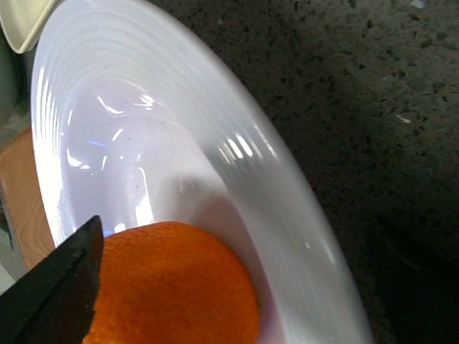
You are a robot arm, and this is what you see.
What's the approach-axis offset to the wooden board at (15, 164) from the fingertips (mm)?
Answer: 252
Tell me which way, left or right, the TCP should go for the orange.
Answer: left
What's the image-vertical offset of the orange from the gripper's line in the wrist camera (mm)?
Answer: 28 down
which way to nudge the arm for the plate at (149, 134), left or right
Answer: left
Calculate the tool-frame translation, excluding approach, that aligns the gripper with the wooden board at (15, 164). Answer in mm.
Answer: 196 to the left, 150 down
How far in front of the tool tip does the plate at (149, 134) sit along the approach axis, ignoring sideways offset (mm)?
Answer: 68
